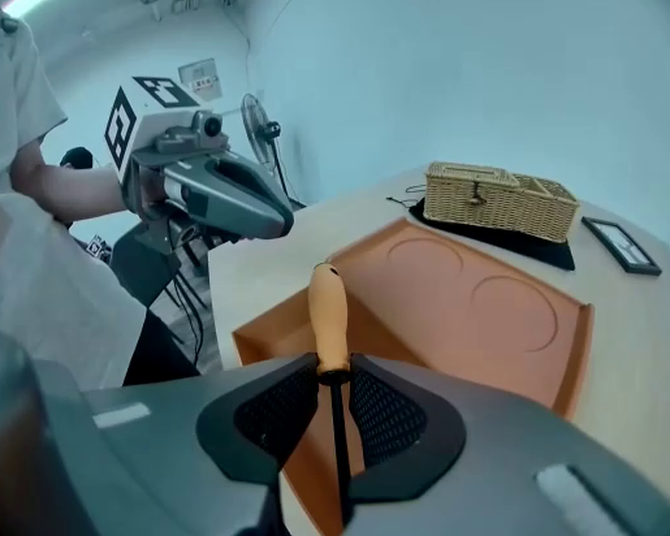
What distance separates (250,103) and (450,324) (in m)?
2.42

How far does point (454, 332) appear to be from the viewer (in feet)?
0.44

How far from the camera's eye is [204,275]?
1685mm

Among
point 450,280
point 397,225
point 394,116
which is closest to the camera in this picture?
point 450,280

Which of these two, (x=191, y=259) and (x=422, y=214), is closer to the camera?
(x=422, y=214)

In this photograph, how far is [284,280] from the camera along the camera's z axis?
0.33 m

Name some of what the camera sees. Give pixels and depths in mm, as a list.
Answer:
- screwdriver (331, 312): 128 mm

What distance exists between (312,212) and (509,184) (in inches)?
18.00

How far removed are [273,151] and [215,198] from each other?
1.99 meters

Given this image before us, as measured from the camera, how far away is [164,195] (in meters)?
0.12

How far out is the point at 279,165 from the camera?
178.8 cm

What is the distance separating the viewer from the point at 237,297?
0.32 metres

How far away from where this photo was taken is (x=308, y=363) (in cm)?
9.9

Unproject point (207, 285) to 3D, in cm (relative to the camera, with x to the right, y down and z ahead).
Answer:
(-112.6, 16.1, 156.4)

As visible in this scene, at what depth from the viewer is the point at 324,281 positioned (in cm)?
13.8

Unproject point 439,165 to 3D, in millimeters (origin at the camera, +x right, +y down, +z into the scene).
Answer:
(225, -220, 363)

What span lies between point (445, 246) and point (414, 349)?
132mm
